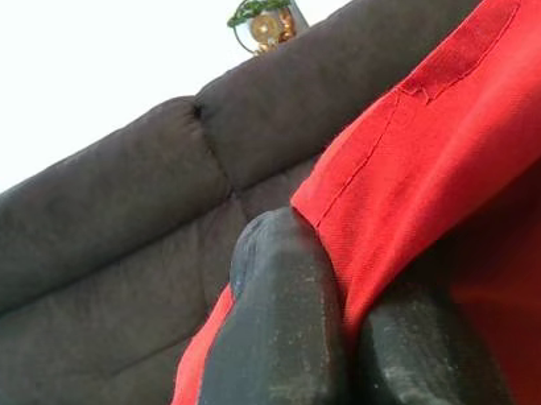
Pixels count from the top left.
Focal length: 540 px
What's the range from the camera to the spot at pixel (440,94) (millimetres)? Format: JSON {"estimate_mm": 80}
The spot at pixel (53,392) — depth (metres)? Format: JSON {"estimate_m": 1.001}
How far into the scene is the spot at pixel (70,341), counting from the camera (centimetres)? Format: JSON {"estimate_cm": 100.3}
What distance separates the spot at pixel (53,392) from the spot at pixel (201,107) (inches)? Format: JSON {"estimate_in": 23.2}
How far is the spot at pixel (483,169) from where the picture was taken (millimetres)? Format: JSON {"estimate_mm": 63}
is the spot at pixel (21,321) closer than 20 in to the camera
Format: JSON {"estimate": false}
